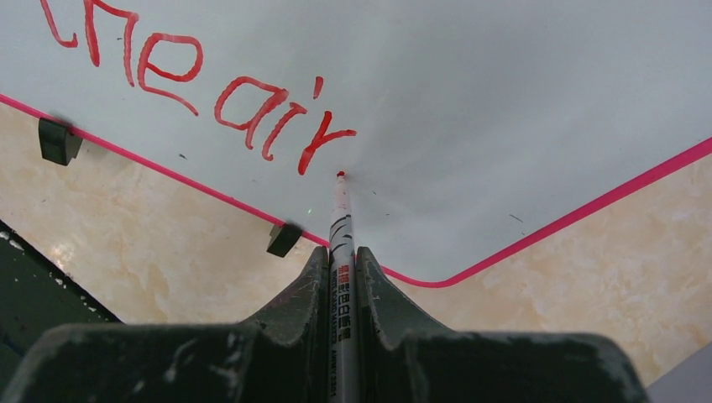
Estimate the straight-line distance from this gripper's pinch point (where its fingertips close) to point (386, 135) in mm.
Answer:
54

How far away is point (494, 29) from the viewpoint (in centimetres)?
11.1

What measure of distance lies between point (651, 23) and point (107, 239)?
0.314 meters

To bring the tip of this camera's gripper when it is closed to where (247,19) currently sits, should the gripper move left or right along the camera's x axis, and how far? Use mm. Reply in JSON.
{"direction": "left", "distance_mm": 36}

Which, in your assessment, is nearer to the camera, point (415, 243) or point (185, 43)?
point (185, 43)

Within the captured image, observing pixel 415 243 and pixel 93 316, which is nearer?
pixel 415 243

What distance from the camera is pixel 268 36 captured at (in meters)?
0.134

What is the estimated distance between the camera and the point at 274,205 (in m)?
0.226

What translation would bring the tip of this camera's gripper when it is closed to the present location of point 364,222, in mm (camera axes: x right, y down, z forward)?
(9, -10, 67)

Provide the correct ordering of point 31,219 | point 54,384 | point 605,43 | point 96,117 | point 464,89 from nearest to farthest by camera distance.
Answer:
point 54,384
point 605,43
point 464,89
point 96,117
point 31,219

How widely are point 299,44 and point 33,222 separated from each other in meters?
0.244

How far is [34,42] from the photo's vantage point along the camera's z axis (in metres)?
0.166

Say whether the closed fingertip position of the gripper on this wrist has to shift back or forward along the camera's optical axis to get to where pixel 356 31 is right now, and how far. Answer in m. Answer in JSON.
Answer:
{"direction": "back", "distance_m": 0.025}

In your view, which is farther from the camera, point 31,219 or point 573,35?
point 31,219

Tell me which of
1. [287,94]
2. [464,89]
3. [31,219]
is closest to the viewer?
[464,89]

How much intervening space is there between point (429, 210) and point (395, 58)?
0.288ft

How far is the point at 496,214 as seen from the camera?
0.180 m

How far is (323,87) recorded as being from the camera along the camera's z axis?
5.77 inches

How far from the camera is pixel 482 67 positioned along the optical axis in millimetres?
122

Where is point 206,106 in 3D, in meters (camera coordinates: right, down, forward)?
(-0.071, -0.047, 0.172)

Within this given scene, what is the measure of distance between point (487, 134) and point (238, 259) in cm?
20.3

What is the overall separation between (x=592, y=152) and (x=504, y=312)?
21.4 centimetres

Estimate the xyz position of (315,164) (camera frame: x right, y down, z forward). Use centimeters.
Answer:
(-2.1, -2.0, 18.6)

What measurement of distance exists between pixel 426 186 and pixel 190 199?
17.2 cm

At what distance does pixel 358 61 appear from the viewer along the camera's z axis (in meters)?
0.133

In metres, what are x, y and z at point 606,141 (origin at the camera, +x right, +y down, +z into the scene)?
(0.091, -0.023, 0.131)

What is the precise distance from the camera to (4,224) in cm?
24.7
